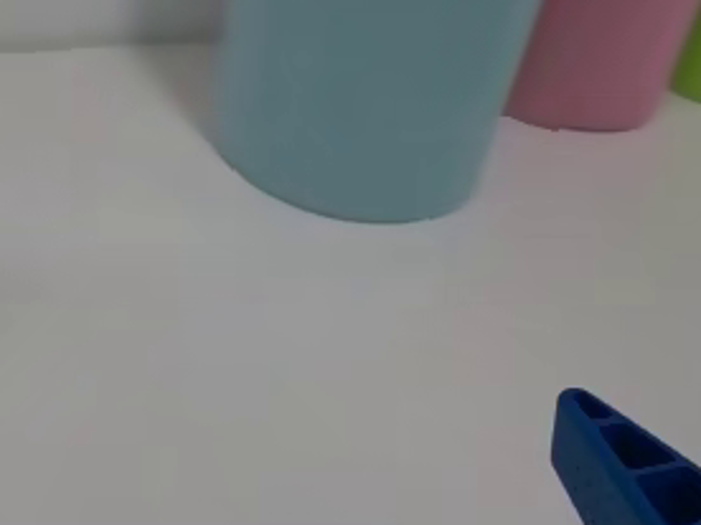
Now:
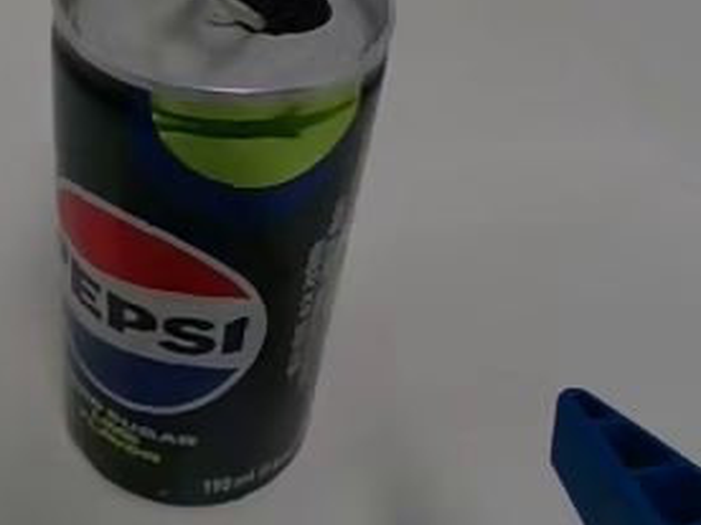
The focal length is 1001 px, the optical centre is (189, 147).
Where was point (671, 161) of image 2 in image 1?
[30, 214]
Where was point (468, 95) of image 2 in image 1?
out of view
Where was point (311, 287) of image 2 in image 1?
out of view
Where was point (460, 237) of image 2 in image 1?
out of view
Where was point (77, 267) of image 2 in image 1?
out of view
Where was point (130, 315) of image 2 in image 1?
out of view
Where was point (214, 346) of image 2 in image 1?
out of view
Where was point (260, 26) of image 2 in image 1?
out of view
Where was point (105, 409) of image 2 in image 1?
out of view
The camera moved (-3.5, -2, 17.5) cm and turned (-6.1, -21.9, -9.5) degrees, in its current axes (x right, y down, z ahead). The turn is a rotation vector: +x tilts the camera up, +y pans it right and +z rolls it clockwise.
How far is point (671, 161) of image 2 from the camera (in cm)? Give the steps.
Same point in image 1: (30, 214)
Lens distortion: small
With the camera's turn undone = (30, 214) rotated by (6.1, 21.9, 9.5) degrees = (416, 112)
Disparity in x = 416 − 671 = -255 px
Pixels from centre = 416 − 189 = 227 px
Depth = (focal length × move right − pixels from centre × move ahead) ÷ disparity = (1001 × (-3.5) − 227 × 17.5) ÷ (-255) = (-3503.5 − 3972.5) ÷ (-255) = -7476 ÷ (-255) = 29.3 cm
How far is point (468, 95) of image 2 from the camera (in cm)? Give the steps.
Same point in image 1: out of view, so can't triangulate
Estimated depth ≈ 31.2 cm
